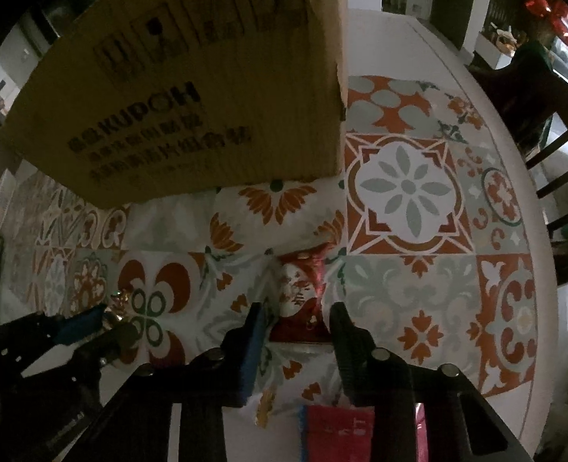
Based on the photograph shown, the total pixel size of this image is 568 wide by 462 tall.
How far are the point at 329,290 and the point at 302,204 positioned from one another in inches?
2.27

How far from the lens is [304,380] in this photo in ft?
0.376

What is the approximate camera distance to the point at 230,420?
110 millimetres

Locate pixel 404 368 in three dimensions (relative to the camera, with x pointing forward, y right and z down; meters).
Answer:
(0.059, 0.037, 0.043)

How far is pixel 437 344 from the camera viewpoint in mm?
107

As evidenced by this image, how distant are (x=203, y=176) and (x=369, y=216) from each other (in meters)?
0.112

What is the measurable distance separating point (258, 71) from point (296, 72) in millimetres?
15

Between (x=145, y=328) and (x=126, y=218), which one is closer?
(x=145, y=328)

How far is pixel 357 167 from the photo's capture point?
158mm

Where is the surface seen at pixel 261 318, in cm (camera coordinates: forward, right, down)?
(10.5, -1.1, 4.0)

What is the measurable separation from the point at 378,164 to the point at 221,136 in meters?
0.108

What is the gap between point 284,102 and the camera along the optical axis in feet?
0.310

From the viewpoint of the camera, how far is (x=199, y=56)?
0.069 metres

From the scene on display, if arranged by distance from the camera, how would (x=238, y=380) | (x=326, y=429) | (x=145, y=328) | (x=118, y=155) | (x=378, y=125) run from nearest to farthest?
1. (x=238, y=380)
2. (x=326, y=429)
3. (x=118, y=155)
4. (x=145, y=328)
5. (x=378, y=125)

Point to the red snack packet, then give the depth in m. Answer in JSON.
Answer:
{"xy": [302, 284], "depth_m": 0.118}

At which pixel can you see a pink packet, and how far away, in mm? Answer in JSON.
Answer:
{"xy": [337, 440], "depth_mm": 83}

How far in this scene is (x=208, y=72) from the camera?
3.02 inches

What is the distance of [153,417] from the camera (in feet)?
0.142

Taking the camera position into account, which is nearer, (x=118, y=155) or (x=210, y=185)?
(x=118, y=155)
